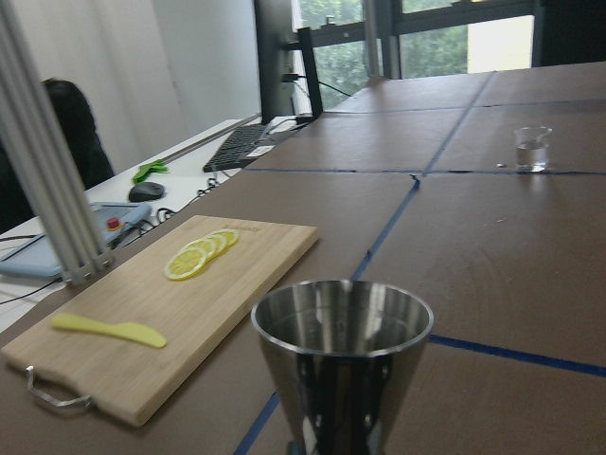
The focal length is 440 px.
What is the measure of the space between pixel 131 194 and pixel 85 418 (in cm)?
88.4

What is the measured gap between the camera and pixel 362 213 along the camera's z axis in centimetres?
66.6

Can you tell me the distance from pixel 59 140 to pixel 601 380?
25.46 inches

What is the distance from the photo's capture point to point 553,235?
521 millimetres

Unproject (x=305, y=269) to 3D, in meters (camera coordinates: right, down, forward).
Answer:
(0.002, 0.050, 0.559)

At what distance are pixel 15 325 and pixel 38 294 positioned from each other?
0.321m

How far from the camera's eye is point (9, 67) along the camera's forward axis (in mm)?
519

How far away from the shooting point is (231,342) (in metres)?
0.461

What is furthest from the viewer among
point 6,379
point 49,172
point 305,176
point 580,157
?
point 305,176

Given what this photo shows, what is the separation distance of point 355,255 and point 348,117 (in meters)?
0.705

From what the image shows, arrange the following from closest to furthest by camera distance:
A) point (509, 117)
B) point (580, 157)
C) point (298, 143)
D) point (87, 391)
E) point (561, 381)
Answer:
point (561, 381) < point (87, 391) < point (580, 157) < point (509, 117) < point (298, 143)

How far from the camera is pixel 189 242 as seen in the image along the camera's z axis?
0.651 metres

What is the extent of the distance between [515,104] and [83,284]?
96.1 cm

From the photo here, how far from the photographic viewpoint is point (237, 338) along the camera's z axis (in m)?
0.464

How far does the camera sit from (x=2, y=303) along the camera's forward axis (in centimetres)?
84.2

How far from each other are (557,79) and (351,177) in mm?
724

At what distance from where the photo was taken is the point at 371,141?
968mm

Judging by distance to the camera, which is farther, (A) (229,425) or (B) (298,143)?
(B) (298,143)

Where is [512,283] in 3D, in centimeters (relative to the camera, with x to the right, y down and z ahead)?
(21.8, 5.6, 45.9)

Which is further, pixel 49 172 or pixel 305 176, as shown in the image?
pixel 305 176

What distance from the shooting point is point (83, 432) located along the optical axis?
15.42 inches

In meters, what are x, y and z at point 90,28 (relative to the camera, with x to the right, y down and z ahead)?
(-1.151, -1.086, 2.370)

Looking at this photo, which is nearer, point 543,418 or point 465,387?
point 543,418
